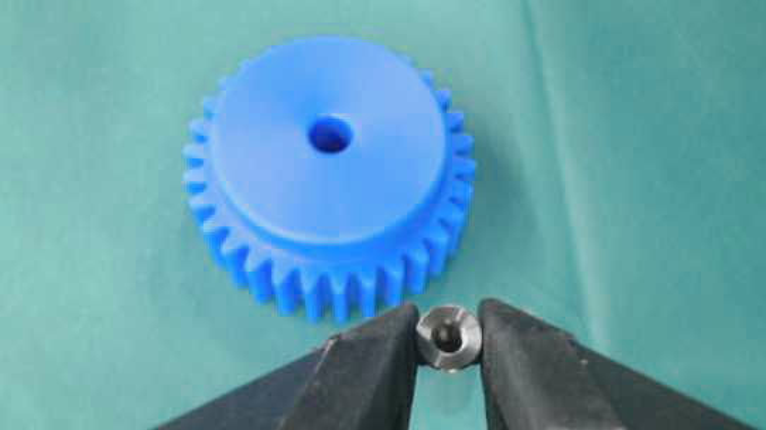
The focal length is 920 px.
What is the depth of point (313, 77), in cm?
25.6
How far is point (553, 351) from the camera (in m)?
0.118
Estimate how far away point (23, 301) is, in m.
0.273
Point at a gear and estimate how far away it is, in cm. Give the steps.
Location: (328, 180)
Endpoints: (205, 237), (463, 115)
Size in the image = sqrt((463 - 205)^2 + (237 - 115)^2) = 285 px
Actual size: about 8.0 cm
Depth = focal length * actual size / size in the image = 920 * 8.0 / 285 = 25.8 cm
